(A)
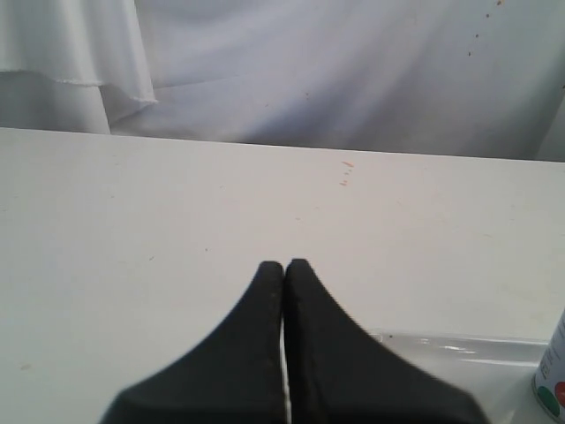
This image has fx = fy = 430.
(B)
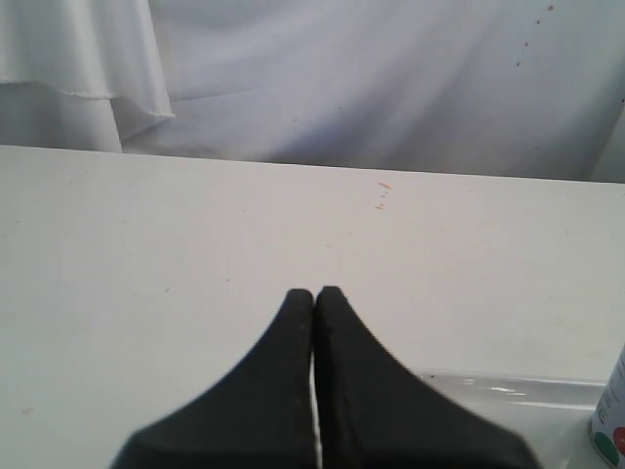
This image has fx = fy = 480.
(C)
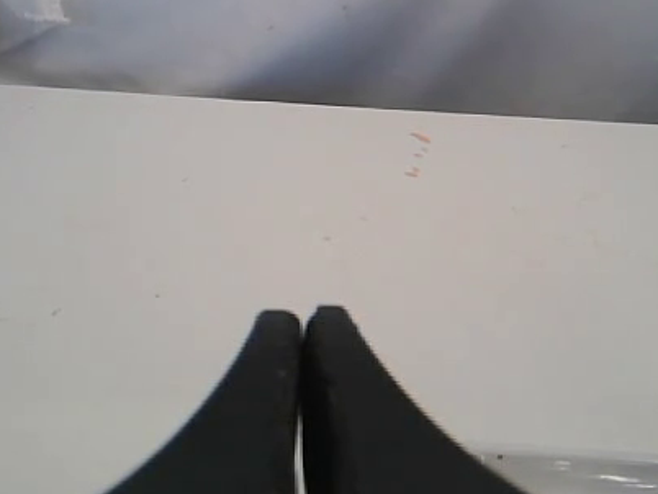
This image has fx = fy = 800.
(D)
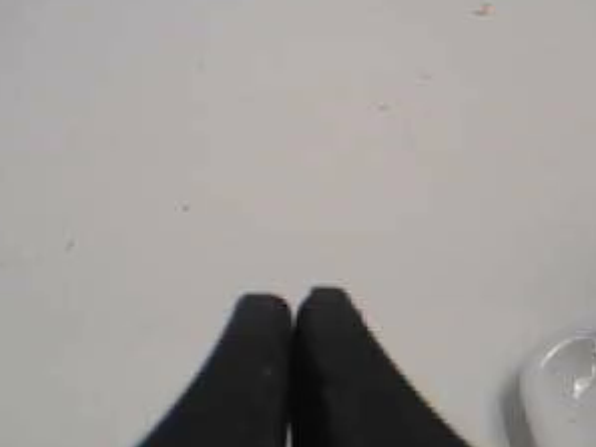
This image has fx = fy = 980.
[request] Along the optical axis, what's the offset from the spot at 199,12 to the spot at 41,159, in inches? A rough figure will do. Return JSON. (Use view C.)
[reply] {"answer_in": -9}
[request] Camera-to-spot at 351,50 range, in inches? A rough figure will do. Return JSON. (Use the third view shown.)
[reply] {"answer_in": 32}
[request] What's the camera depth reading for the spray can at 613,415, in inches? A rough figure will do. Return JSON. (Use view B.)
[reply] {"answer_in": 12}
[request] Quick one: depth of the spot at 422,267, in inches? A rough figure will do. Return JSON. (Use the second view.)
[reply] {"answer_in": 19}
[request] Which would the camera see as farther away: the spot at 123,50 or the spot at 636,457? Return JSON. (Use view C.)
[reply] {"answer": "spot at 123,50"}
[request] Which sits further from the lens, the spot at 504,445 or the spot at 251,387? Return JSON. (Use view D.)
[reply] {"answer": "spot at 504,445"}
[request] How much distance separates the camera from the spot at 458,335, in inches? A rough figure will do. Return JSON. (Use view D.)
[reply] {"answer_in": 15}
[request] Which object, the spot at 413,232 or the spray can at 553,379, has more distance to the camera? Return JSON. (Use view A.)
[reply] {"answer": "spot at 413,232"}
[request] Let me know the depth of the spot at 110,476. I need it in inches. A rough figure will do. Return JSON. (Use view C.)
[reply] {"answer_in": 14}
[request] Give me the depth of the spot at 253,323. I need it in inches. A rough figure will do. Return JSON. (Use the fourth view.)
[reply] {"answer_in": 5}
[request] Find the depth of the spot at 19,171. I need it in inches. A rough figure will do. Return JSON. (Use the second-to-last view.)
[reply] {"answer_in": 22}
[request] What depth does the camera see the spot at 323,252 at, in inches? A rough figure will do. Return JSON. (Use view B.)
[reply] {"answer_in": 20}
